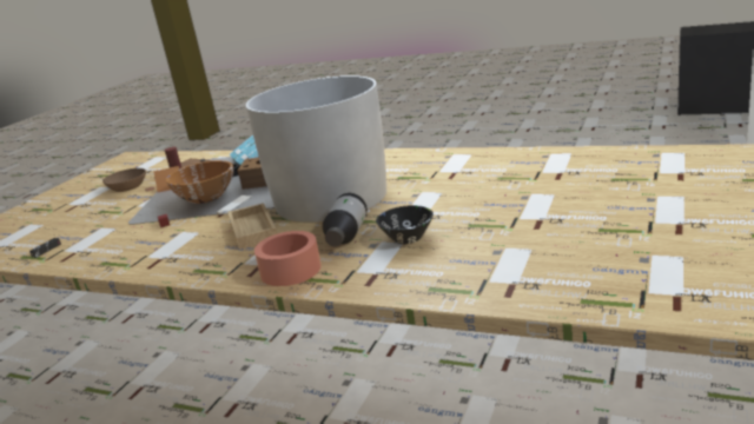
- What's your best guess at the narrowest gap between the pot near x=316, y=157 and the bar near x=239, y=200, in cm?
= 7.1
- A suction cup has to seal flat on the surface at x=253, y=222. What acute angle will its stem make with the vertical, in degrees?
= 0
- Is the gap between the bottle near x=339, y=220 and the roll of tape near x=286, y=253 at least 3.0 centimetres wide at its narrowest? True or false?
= false
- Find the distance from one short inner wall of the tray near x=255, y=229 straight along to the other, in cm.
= 12.8
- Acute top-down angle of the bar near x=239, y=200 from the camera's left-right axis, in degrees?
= 63
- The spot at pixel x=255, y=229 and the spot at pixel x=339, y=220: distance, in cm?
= 21.6
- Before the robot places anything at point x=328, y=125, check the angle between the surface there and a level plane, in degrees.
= 89
